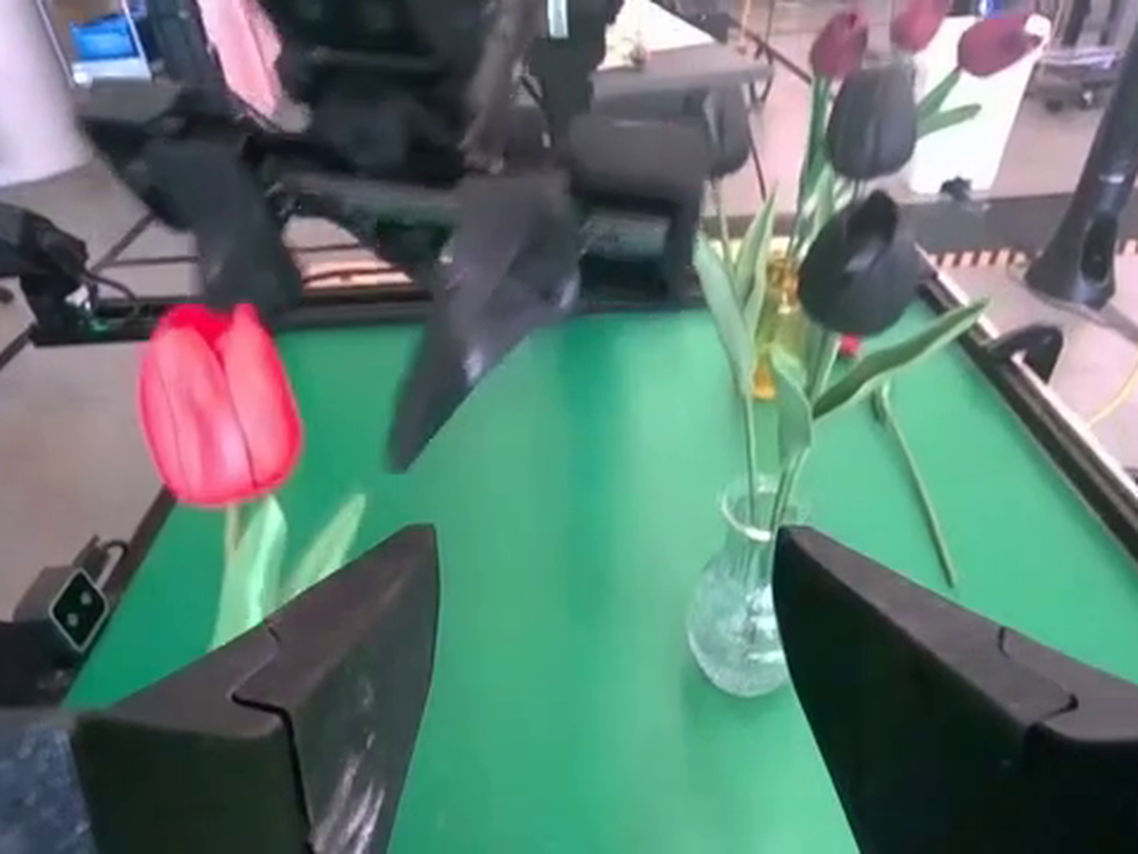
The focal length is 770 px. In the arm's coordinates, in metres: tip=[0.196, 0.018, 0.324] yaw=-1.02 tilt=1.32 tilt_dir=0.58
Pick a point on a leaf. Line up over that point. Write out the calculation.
Leaf: at (911, 352)
Going straight down, the gripper lands: below the image
Gap right in the image ≈ 0.118 m
Gap up in the image ≈ 0.165 m
Image right, in the arm's axes = (cos(yaw), sin(yaw)) = (cos(-1.02), sin(-1.02)) = (0.523, -0.852)
Image up, in the arm's axes = (-sin(yaw), cos(yaw)) = (0.852, 0.523)
Move = gap right × image right + gap up × image up = 0.118 × (0.523, -0.852) + 0.165 × (0.852, 0.523) = (0.202, -0.014) m
Target = tip + move = (0.196, 0.018) + (0.202, -0.014) = (0.398, 0.004) m
Length of the move = √(0.202² + (-0.014)²) = 0.202 m
Already lined up (within 0.02 m)? 0.202 ≥ 0.02, so no
